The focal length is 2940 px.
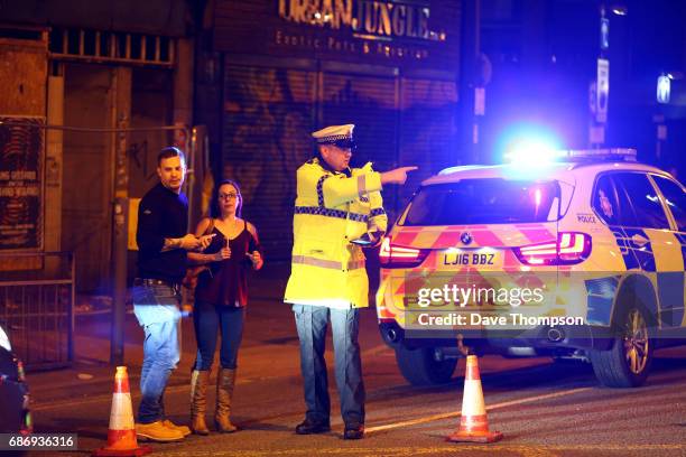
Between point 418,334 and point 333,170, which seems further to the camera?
point 418,334

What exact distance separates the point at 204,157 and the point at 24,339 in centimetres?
500

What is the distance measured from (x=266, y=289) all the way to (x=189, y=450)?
19.7 meters

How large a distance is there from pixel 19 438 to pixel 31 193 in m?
20.2

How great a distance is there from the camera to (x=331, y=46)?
4184 centimetres

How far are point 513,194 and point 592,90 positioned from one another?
20151 mm

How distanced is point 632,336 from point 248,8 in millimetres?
18457

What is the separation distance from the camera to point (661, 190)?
23609 mm

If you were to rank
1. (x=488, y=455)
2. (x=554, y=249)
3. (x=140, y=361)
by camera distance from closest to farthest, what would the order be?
1. (x=488, y=455)
2. (x=554, y=249)
3. (x=140, y=361)

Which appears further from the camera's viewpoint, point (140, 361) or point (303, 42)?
point (303, 42)

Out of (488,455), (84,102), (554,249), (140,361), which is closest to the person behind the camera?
(488,455)

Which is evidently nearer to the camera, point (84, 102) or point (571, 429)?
point (571, 429)

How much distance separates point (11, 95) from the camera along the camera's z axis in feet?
108

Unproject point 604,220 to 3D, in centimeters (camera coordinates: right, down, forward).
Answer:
(188, -6, 2114)

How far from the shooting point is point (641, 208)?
74.6 ft

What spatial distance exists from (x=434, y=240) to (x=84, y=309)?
11.1 m

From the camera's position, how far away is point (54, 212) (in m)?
34.4

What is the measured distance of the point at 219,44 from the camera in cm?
3866

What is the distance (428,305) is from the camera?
21.0 m

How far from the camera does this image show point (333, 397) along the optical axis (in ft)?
72.3

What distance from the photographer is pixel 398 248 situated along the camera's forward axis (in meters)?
21.4

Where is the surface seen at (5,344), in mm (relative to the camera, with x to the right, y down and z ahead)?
(-1604, 551, 13937)

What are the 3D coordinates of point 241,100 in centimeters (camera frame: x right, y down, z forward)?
(-137, -174, 3978)
